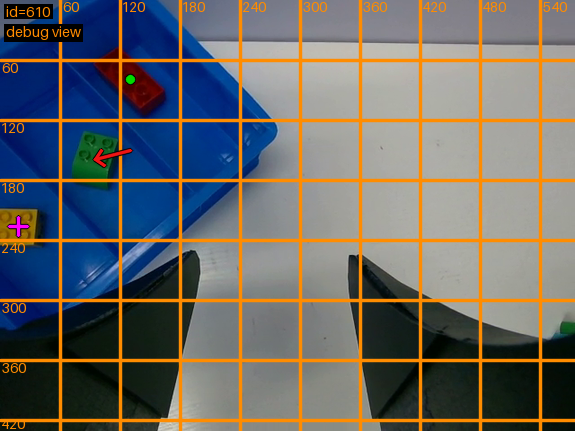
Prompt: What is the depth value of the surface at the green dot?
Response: 35.0 centimetres

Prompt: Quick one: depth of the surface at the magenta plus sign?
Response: 29.9 centimetres

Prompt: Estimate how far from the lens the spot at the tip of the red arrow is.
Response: 32.5 centimetres

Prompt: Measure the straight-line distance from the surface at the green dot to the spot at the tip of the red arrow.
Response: 9.1 centimetres

